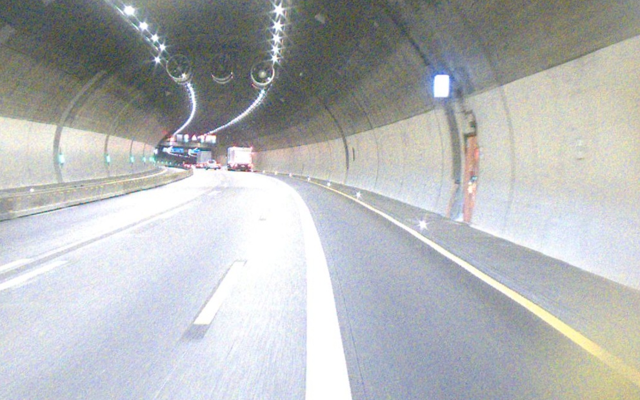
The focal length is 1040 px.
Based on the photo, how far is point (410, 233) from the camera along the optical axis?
23.8m

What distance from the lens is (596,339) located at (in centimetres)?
936

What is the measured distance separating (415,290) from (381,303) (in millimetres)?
1489

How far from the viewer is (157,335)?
9.30 metres

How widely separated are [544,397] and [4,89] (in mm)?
38686

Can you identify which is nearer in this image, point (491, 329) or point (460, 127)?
point (491, 329)

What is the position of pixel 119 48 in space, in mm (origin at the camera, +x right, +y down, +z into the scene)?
(-10102, -7278, 52420)

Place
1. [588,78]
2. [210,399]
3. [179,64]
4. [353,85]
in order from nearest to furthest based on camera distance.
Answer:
1. [210,399]
2. [588,78]
3. [353,85]
4. [179,64]

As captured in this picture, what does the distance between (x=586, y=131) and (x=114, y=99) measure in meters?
54.5

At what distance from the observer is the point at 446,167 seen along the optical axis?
30720mm

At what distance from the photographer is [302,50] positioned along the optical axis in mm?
51065

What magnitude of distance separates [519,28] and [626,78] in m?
4.32

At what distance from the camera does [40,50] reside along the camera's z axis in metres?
42.8

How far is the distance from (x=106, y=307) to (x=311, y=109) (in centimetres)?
6570

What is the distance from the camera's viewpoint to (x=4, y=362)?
8.08m

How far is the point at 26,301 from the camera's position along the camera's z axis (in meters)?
11.6

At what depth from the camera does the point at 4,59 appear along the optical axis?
3967 centimetres

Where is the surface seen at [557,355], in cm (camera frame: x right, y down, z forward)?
(197, 123, 868)

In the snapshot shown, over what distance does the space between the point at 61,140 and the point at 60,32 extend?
54.8 ft

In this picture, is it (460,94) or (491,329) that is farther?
(460,94)

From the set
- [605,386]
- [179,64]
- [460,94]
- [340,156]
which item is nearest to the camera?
[605,386]

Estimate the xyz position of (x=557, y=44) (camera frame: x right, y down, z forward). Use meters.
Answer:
(3.69, -2.30, 16.03)

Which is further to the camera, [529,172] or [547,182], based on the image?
[529,172]
